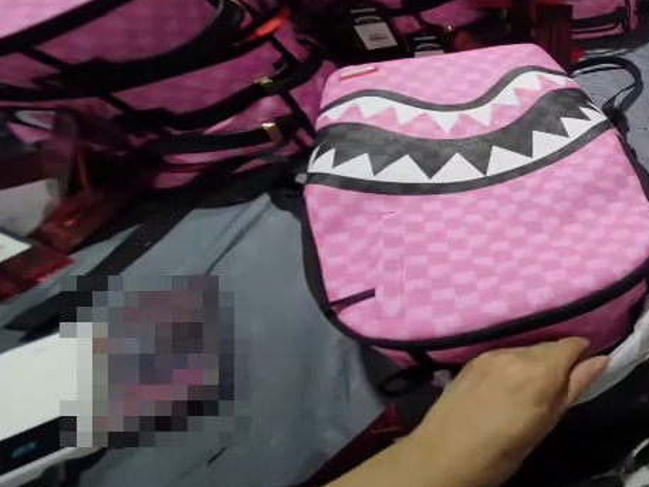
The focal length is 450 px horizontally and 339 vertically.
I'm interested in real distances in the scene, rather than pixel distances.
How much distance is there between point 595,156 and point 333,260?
25.2cm

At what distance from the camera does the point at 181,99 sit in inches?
27.37

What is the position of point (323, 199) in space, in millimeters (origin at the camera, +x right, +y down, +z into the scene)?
(-7, -49, 474)

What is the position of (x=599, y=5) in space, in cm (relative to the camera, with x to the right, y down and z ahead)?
(40.0, -56.4, 65.1)

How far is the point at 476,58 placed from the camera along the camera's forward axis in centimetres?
50.8

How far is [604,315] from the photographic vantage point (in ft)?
1.058

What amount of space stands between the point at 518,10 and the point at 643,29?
261 mm

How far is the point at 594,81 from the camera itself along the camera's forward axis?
2.109 feet

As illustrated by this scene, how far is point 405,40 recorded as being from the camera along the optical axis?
2.661 ft

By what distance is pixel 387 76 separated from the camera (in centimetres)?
54.1

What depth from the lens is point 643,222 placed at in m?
0.322

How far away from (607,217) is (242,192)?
1.604ft

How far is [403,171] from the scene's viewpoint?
46.4cm

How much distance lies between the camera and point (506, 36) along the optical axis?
77.6 cm

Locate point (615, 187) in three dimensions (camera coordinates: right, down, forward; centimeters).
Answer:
(22.7, -5.4, 36.2)
